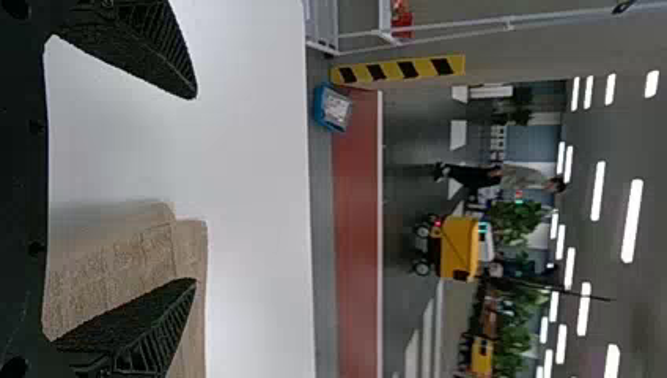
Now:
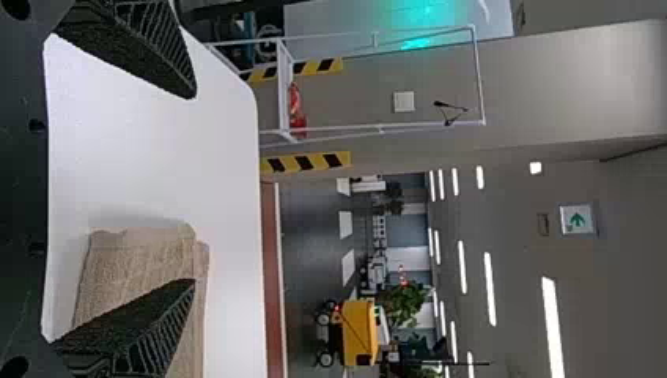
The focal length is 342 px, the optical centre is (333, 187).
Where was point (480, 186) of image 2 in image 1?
[648, 95]
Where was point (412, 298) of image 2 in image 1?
[526, 218]
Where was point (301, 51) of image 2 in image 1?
out of view
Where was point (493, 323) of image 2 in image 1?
[626, 260]
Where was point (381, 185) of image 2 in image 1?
[507, 90]
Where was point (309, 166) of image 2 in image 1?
[413, 73]
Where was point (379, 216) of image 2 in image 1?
[500, 126]
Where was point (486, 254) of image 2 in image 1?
[636, 181]
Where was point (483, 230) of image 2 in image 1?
[638, 152]
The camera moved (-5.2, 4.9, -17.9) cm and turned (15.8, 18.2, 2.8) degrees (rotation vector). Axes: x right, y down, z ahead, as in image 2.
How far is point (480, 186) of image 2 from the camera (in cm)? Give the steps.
In image 1: (648, 95)
Lens distortion: small
With the camera's turn undone = (648, 95) rotated by (-15.8, -18.2, -2.8) degrees = (480, 190)
Parallax in y = 190 - 186 = 4 px, too small to triangulate
Depth by eye ~ 635.9 cm
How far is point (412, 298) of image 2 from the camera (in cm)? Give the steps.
In image 1: (526, 218)
Lens distortion: small
With the camera's turn undone = (526, 218) rotated by (-15.8, -18.2, -2.8) degrees = (411, 302)
Parallax in y = 302 - 298 = 4 px, too small to triangulate
Depth by eye ~ 936.0 cm
